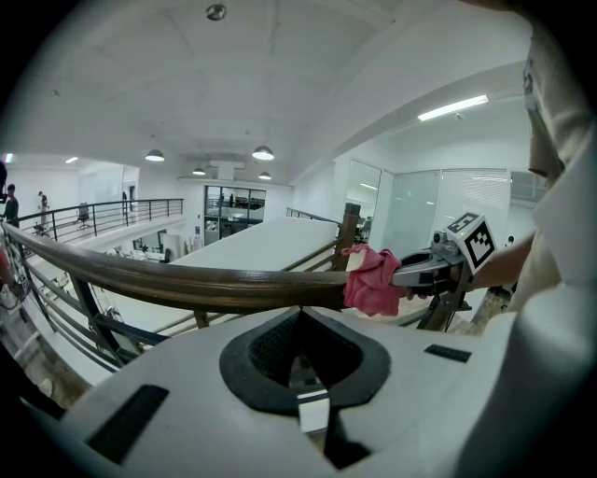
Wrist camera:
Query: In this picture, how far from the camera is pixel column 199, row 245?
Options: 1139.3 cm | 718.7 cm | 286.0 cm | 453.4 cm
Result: 718.7 cm
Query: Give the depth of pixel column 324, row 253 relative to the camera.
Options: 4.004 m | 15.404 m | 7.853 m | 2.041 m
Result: 2.041 m
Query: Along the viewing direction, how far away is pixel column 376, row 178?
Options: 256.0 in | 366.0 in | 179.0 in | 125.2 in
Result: 125.2 in
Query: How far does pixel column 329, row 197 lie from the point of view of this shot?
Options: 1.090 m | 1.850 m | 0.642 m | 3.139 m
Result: 3.139 m
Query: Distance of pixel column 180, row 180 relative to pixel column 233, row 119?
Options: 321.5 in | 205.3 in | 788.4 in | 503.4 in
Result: 205.3 in
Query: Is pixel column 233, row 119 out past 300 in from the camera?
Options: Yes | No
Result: No
